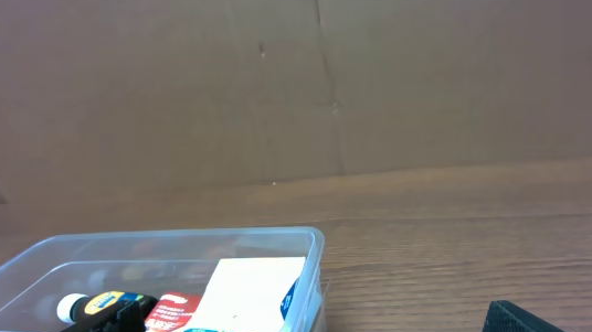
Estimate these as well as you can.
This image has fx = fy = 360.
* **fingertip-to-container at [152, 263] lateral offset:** 6.5 inches to the left.
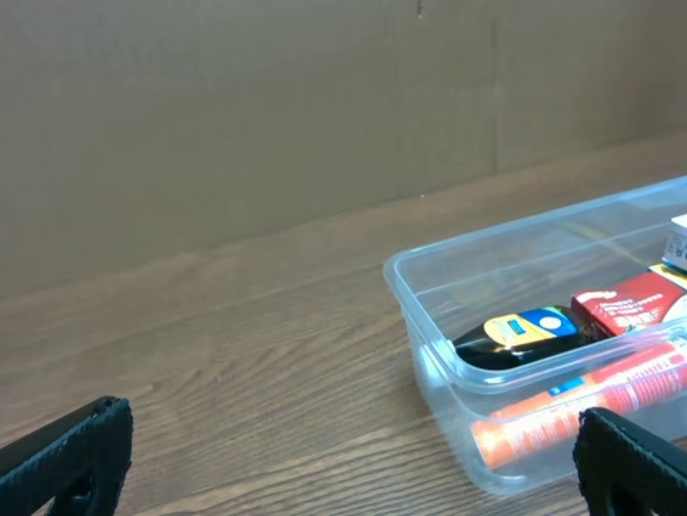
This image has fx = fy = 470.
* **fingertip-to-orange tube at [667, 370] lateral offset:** 6.5 inches to the right.
